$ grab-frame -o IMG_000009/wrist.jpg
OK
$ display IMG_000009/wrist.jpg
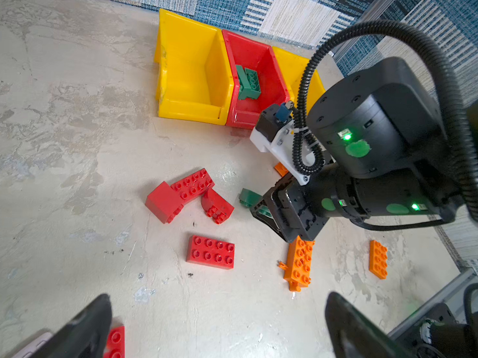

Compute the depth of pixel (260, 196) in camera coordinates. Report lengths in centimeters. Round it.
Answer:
38 cm.
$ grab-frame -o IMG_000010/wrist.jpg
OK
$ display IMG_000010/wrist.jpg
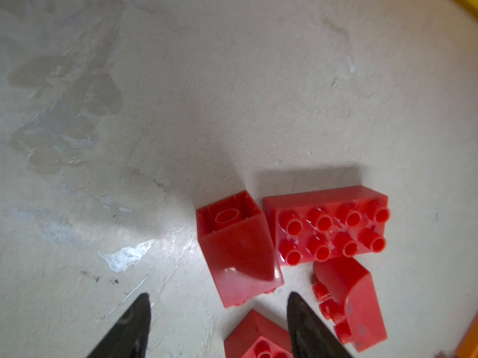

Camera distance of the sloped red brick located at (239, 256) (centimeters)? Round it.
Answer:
10 cm or so.
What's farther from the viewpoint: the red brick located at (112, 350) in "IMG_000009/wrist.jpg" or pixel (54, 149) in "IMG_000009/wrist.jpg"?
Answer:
Pixel (54, 149) in "IMG_000009/wrist.jpg" is further.
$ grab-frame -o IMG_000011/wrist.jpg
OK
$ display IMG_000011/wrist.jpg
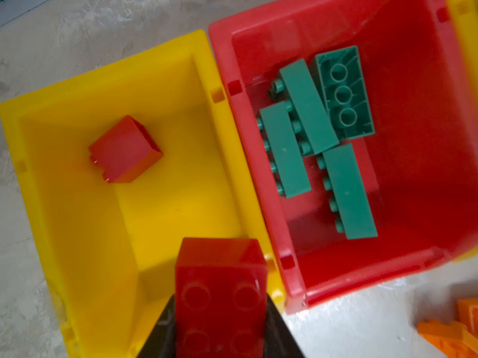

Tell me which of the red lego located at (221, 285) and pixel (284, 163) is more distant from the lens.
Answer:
Farther: pixel (284, 163)
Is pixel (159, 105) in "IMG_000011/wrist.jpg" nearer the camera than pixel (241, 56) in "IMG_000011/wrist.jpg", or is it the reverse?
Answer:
That's pixel (241, 56) in "IMG_000011/wrist.jpg".
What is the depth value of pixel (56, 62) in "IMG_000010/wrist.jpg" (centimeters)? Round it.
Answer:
The depth is 9 cm.
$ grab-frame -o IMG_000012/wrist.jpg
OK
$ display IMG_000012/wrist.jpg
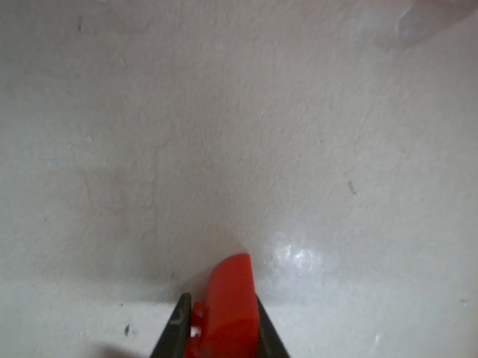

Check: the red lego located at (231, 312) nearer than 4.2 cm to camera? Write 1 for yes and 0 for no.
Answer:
0
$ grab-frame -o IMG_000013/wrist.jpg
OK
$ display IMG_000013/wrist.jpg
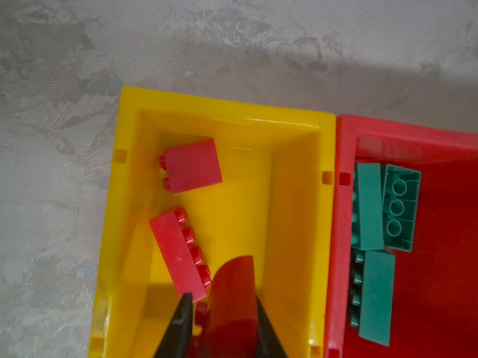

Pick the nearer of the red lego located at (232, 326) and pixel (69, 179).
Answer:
The red lego located at (232, 326) is nearer the lens.
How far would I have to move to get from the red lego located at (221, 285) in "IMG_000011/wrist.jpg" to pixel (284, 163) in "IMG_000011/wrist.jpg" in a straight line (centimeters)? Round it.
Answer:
Straight line: 11 cm.
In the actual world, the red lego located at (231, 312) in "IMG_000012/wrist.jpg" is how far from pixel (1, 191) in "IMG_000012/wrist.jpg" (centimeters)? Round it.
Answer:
10 cm or so.
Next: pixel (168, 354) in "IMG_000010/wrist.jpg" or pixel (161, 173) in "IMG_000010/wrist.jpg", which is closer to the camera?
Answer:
Pixel (161, 173) in "IMG_000010/wrist.jpg".
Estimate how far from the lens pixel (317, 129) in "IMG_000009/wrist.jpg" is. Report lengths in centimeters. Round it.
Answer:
Roughly 18 cm from the viewpoint.
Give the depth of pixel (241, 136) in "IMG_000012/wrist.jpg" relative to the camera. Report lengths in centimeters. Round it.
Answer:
Somewhere near 9 cm.
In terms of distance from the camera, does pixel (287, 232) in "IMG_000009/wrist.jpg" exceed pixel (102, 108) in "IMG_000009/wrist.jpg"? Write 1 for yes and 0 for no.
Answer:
0
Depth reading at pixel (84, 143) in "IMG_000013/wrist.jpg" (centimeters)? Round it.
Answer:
I'd say 17 cm.
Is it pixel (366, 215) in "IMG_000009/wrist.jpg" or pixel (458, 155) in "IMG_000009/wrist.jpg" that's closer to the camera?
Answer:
I'd say pixel (458, 155) in "IMG_000009/wrist.jpg".
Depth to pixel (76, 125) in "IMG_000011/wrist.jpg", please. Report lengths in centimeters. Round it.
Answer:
Looks like 14 cm.
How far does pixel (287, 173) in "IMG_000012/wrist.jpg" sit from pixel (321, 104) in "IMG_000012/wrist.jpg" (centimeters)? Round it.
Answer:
Looks like 3 cm.
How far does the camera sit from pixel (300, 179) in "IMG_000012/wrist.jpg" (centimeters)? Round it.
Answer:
Pixel (300, 179) in "IMG_000012/wrist.jpg" sits about 9 cm away.
